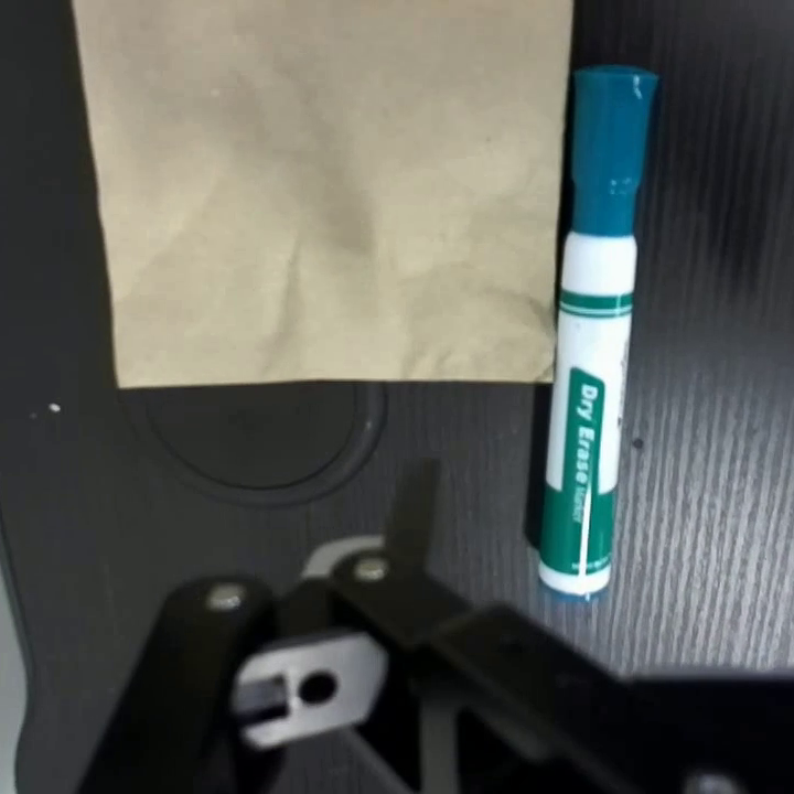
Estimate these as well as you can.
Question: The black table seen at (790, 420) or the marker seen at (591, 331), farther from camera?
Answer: The black table.

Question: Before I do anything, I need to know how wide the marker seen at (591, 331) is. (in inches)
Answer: 0.7 inches.

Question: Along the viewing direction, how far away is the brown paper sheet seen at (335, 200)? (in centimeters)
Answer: 19.3 centimeters.

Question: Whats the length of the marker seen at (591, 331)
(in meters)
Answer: 0.131 meters.

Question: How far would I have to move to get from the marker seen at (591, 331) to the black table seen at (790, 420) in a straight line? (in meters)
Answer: 0.068 meters.

